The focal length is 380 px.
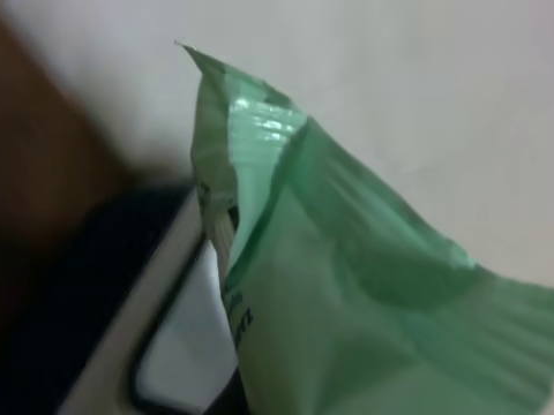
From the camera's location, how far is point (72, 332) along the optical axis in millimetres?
120

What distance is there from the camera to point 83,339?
0.375 ft

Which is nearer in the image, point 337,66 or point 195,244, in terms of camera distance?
point 195,244

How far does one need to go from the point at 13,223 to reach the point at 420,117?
0.188m

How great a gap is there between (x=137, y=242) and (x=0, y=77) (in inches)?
3.89

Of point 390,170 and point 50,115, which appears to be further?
point 390,170

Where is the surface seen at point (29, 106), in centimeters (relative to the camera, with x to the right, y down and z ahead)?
(-10.9, -4.5, 17.2)

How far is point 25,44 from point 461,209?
0.242 m

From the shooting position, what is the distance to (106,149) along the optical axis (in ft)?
0.681

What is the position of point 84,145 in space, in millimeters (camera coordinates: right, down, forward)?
(-96, -31, 194)

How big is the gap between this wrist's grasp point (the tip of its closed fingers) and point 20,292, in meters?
0.122

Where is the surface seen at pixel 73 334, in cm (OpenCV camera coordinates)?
(-6.2, 3.9, 11.9)

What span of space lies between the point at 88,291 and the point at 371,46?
15.0cm

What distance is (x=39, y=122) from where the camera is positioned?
0.175 m

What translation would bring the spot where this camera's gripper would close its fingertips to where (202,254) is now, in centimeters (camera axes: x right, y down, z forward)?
(-3.2, -1.9, 3.4)

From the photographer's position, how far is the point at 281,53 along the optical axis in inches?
6.76

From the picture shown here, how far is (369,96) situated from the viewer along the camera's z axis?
0.180 m

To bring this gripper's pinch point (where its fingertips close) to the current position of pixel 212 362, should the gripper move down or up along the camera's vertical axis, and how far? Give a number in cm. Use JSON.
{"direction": "down", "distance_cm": 2.1}

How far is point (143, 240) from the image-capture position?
0.430 ft

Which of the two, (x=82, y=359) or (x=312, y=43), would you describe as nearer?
(x=82, y=359)

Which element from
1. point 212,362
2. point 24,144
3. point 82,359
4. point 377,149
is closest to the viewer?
point 82,359

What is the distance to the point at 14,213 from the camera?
0.157 metres

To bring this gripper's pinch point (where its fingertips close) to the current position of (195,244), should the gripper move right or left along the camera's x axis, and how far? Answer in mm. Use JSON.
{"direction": "left", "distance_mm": 34}

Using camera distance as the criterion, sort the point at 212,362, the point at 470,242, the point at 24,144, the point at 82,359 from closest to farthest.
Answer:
the point at 82,359, the point at 212,362, the point at 24,144, the point at 470,242

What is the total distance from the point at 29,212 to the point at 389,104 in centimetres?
16.9

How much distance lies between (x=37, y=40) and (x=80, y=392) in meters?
0.161

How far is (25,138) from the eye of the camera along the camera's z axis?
0.549 feet
